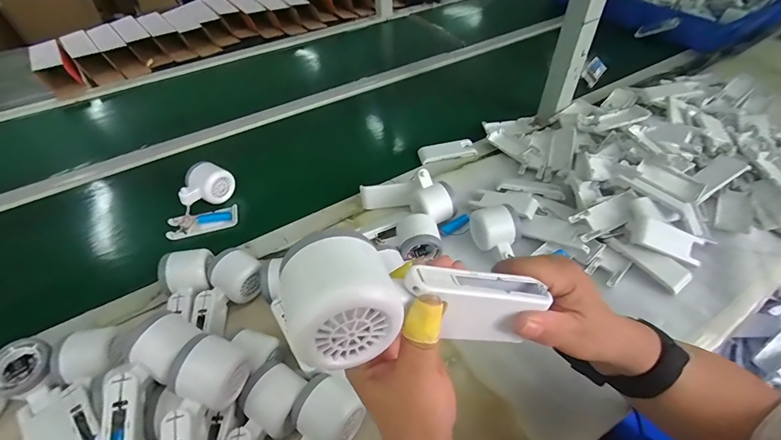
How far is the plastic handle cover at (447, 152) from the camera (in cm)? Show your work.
Edge pixels: (418, 158), (475, 148)
True span ≈ 10.7 cm
Apparent span = √((475 - 418)² + (158 - 148)²) = 58 px
Focal length ≈ 370 px
Distance from the camera = focal length × true span / apparent span = 370 × 10.7 / 58 = 68.3 cm
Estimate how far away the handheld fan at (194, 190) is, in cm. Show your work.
Edge pixels: (201, 161), (201, 234)
True span ≈ 11.9 cm
Apparent span = 234 - 161 = 73 px
Distance from the camera = focal length × true span / apparent span = 370 × 11.9 / 73 = 60.3 cm
